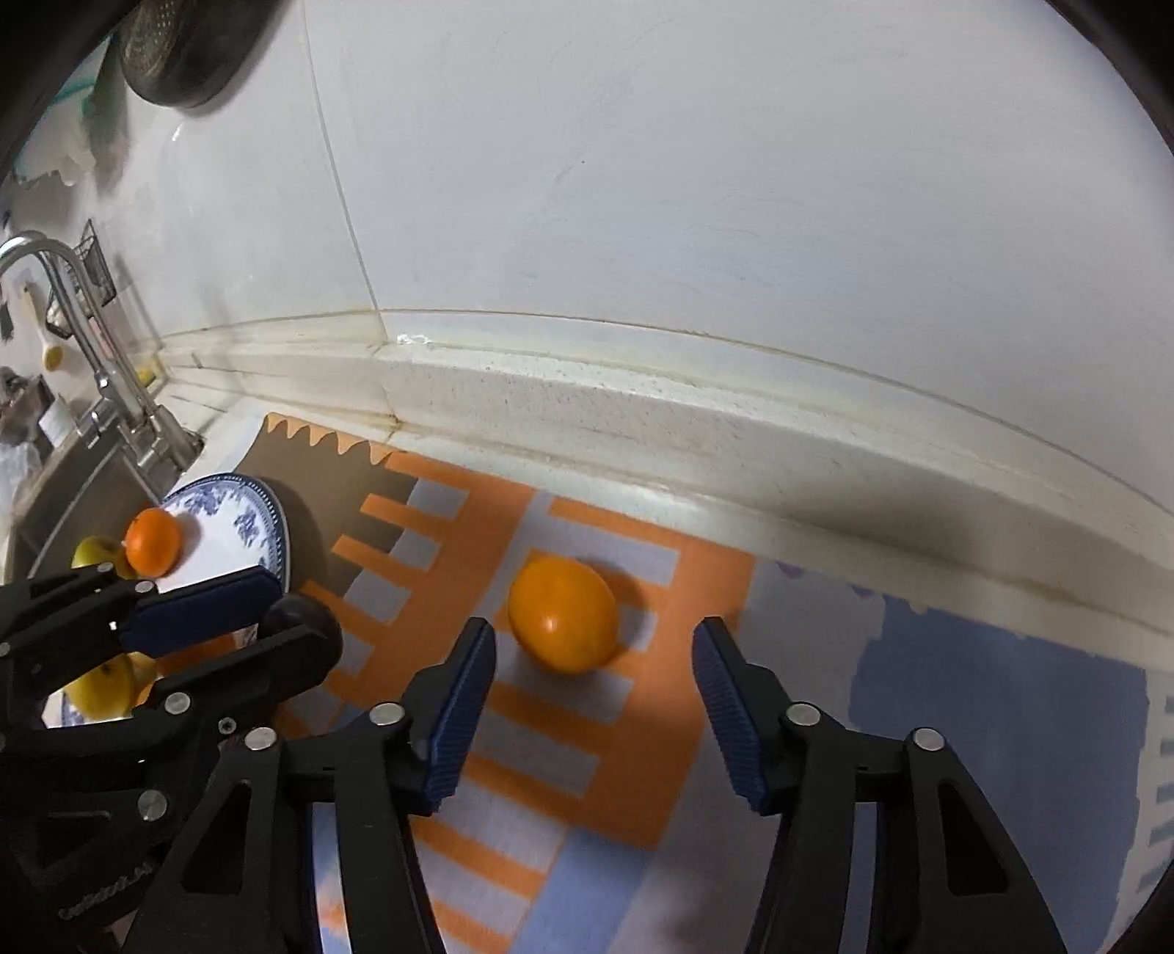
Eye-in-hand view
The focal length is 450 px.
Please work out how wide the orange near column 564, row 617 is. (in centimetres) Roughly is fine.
3
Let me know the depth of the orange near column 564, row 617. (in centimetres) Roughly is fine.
12
